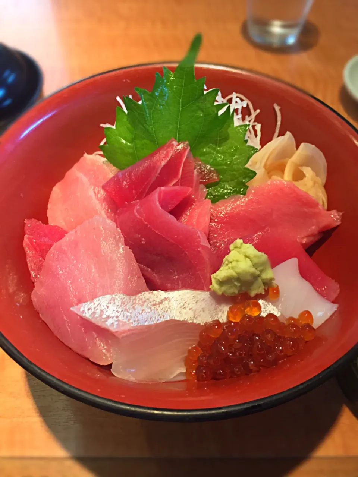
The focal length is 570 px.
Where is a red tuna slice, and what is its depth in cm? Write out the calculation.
Location: (85, 281)
Edges: (69, 345), (102, 218)
Size in the image = √((102 - 69)² + (345 - 218)²) = 131 px
Actual size ≈ 5.8 cm
Distance from the camera = focal length × actual size / size in the image = 570 × 5.8 / 131 = 25.2 cm
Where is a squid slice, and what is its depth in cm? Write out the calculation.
Location: (300, 294)
Edges: (274, 267), (324, 321)
Size in the image = √((324 - 274)² + (321 - 267)²) = 74 px
Actual size ≈ 3.2 cm
Distance from the camera = focal length × actual size / size in the image = 570 × 3.2 / 74 = 24.6 cm
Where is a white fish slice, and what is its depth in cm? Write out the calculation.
Location: (155, 328)
Edges: (77, 313), (274, 307)
Size in the image = √((274 - 77)² + (313 - 307)²) = 197 px
Actual size ≈ 8.2 cm
Distance from the camera = focal length × actual size / size in the image = 570 × 8.2 / 197 = 23.7 cm
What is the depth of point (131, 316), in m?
0.236
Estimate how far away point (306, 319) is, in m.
0.242
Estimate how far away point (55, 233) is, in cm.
27.0
